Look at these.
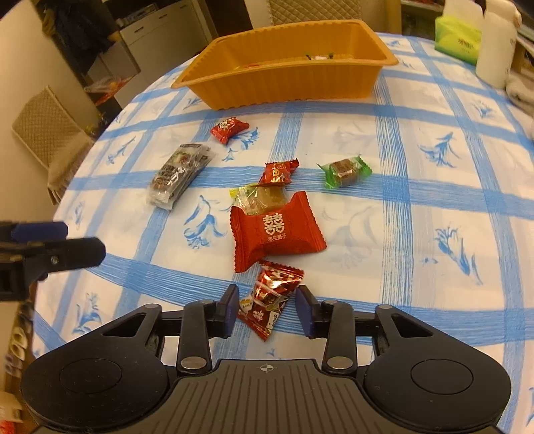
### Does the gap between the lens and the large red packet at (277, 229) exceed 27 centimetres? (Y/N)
N

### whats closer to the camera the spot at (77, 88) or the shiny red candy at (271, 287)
The shiny red candy at (271, 287) is closer.

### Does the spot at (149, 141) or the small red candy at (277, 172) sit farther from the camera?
Looks like the spot at (149, 141).

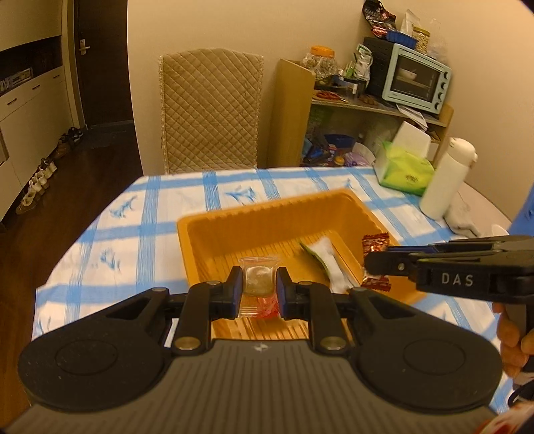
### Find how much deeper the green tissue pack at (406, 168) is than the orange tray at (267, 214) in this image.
About 15.2 centimetres.

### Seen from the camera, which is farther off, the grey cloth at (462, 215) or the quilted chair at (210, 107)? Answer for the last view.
Looks like the quilted chair.

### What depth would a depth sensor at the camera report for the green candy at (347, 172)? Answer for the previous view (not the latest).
About 20.0 centimetres from the camera.

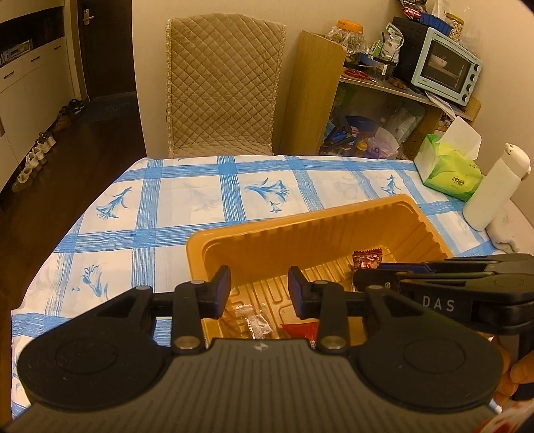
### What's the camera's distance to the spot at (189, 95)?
83.4 centimetres.

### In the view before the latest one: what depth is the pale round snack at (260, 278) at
I'd estimate 13.9 centimetres.

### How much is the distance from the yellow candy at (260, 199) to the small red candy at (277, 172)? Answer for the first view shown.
2.9 centimetres or so.

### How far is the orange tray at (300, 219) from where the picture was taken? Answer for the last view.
It's 23.6 centimetres away.

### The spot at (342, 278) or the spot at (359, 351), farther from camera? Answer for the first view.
The spot at (342, 278) sits farther back.

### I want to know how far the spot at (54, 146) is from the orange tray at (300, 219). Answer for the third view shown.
I'd say 237.7 centimetres.

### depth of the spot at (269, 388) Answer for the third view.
Roughly 4.4 centimetres from the viewpoint.

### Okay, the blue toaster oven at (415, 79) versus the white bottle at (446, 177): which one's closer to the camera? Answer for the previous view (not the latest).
Closer: the white bottle

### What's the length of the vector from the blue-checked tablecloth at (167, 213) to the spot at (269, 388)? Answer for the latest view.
Around 29.0 centimetres.

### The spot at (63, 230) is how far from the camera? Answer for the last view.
That's 108.4 centimetres.

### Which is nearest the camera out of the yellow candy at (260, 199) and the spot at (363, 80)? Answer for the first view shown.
The yellow candy at (260, 199) is nearer the lens.

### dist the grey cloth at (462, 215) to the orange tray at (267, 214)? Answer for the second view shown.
About 47.4 centimetres apart.

